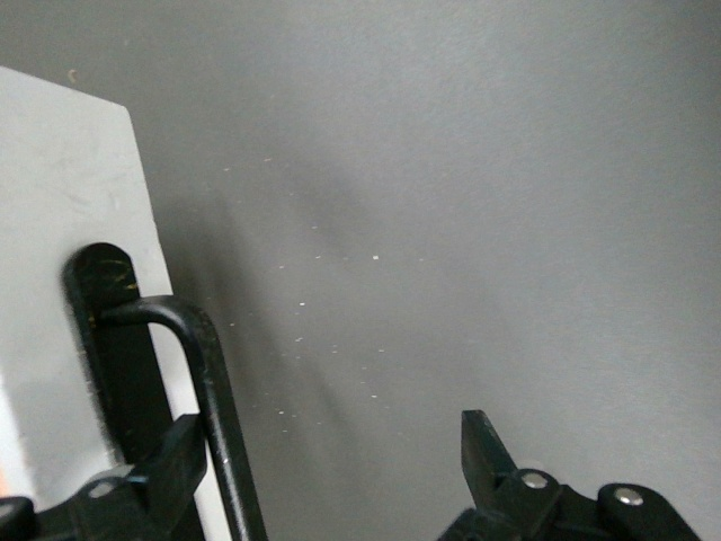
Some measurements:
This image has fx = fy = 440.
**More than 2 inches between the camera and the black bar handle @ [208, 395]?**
yep

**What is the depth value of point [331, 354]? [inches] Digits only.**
11.7

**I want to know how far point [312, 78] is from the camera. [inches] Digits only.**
10.6

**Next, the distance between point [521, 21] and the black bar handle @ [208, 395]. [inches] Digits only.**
10.0

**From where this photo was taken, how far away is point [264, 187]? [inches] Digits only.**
11.2

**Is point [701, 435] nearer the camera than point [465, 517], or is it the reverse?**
point [465, 517]

